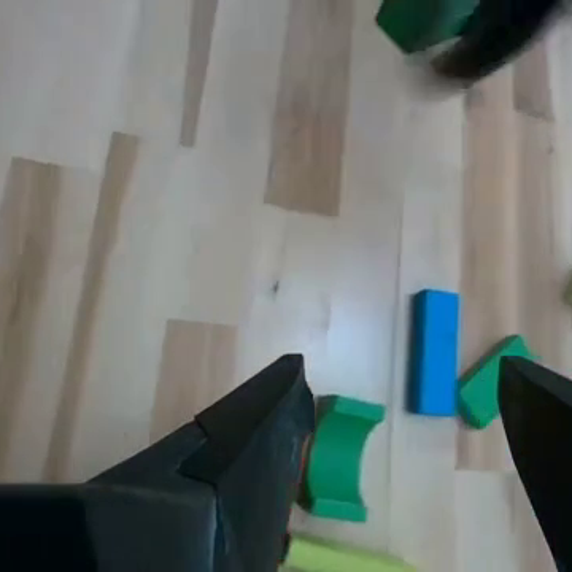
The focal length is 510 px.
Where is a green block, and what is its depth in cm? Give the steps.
Pixel: (477, 386)
Endpoints: (464, 420), (519, 336)
Size in pixels = sqrt((519 - 464)^2 + (420 - 336)^2) = 100 px
Physical size ≈ 6.5 cm
Depth = focal length * physical size / size in pixels = 510 * 6.5 / 100 = 33.1 cm
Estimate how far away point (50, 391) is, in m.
0.245
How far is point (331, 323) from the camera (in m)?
0.302
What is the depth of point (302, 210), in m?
0.311
